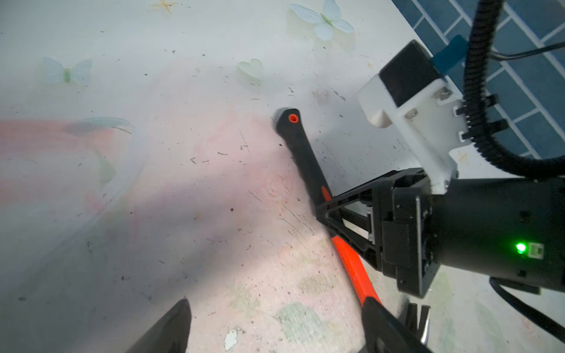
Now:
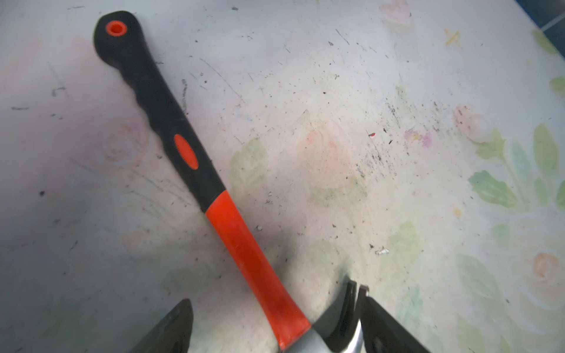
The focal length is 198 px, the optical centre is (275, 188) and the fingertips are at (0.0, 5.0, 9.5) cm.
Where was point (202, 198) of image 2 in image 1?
[330, 232]
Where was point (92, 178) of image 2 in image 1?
[260, 206]
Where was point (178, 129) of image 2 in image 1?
[320, 184]
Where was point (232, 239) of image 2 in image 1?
[348, 261]
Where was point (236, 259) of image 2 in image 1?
[350, 275]
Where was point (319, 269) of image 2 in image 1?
[391, 293]
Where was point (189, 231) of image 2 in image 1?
[315, 252]
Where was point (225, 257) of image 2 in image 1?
[336, 274]
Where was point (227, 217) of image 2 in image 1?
[344, 247]
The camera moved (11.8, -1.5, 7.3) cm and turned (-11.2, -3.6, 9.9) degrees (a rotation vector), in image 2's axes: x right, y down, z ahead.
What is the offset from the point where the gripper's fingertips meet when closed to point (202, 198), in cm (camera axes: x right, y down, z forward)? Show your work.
Match in image 1: (330, 232)
Lens distortion: small
Corrected for the turn = (330, 232) rotated by (11.2, 3.6, -9.9) degrees = (346, 182)
Disparity in x = 346 - 202 = 144 px
Pixels from centre = 346 - 275 = 71 px
Depth = (focal length * move right - pixels from centre * move ahead) / disparity = (198 * 11.8 - 71 * 7.3) / 144 = (2336.4 - 518.3) / 144 = 1818.1 / 144 = 12.6 cm
Right of the camera = (x - centre x) * depth / focal length = (202 - 275) * 12.6 / 198 = -4.6 cm
Down from the camera = (y - centre y) * depth / focal length = (198 - 188) * 12.6 / 198 = 0.6 cm
Offset = (right, down, depth) - fingertips = (-4.6, 0.6, 12.6) - (0.0, 5.0, 9.5) = (-4.6, -4.4, 3.1) cm
Between the fingers? no
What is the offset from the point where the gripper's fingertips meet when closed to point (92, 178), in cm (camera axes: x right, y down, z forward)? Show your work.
Match in image 1: (260, 206)
Lens distortion: small
Corrected for the turn = (260, 206) rotated by (11.2, 3.6, -9.9) degrees = (272, 169)
Disparity in x = 272 - 92 = 180 px
Pixels from centre = 272 - 275 = -3 px
Depth = (focal length * move right - pixels from centre * move ahead) / disparity = (198 * 11.8 - (-3) * 7.3) / 180 = (2336.4 - (-21.9)) / 180 = 2358.3 / 180 = 13.1 cm
Right of the camera = (x - centre x) * depth / focal length = (92 - 275) * 13.1 / 198 = -12.1 cm
Down from the camera = (y - centre y) * depth / focal length = (178 - 188) * 13.1 / 198 = -0.7 cm
Offset = (right, down, depth) - fingertips = (-12.1, -0.7, 13.1) - (0.0, 5.0, 9.5) = (-12.1, -5.7, 3.6) cm
Between the fingers? no
